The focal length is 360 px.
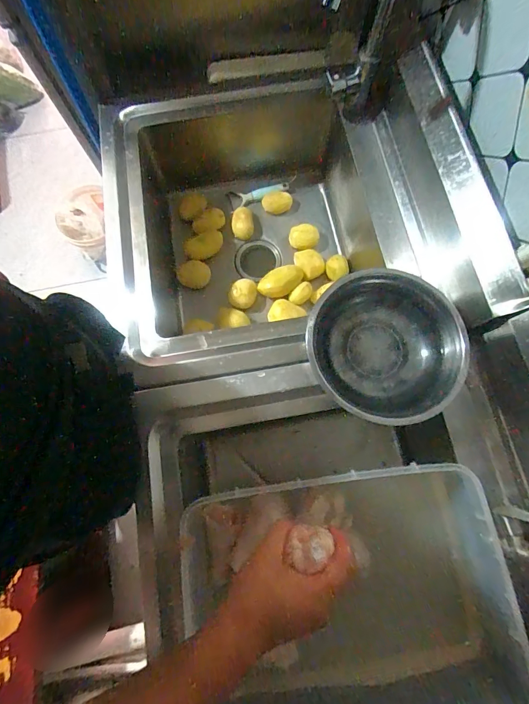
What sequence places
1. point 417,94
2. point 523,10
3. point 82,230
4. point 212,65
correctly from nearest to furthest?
point 523,10 < point 417,94 < point 212,65 < point 82,230

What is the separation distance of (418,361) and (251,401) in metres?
0.262

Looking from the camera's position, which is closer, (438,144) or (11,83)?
(438,144)

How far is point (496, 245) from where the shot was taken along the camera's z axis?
55.0 centimetres

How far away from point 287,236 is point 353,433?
48.4 cm

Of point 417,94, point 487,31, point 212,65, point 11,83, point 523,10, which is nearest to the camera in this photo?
point 523,10

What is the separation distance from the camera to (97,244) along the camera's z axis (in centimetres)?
128.2

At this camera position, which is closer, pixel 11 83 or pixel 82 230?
pixel 82 230

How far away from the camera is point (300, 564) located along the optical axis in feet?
1.187

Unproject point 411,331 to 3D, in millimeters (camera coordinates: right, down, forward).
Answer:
(228, -35, 568)

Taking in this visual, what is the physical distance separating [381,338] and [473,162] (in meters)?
0.295

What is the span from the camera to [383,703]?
509 mm

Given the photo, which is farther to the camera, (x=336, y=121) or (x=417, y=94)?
(x=336, y=121)

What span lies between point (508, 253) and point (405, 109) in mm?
309

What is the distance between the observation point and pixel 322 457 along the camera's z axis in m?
0.781

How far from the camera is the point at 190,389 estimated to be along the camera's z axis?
572 mm

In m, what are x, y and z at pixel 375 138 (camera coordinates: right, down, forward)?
(0.220, -0.427, 0.690)

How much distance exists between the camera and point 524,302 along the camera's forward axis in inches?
18.94

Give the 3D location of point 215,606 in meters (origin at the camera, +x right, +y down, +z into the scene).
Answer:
(-0.070, 0.354, 0.538)

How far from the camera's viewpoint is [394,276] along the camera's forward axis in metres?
0.546

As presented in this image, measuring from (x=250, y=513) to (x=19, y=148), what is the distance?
2001mm

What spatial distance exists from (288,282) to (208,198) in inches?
13.45

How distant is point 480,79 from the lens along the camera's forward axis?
0.519 meters
